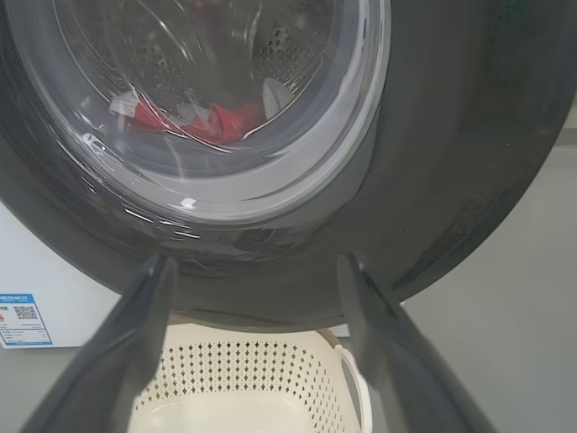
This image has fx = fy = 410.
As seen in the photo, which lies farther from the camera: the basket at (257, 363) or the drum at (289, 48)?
The basket.
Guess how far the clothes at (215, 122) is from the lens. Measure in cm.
About 49.9 centimeters.
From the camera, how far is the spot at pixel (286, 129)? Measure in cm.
About 46.9 centimeters.
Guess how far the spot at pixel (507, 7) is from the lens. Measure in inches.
About 8.6 inches.
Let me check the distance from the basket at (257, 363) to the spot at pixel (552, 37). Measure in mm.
About 496 millimeters.
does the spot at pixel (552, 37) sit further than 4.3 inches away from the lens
Yes.
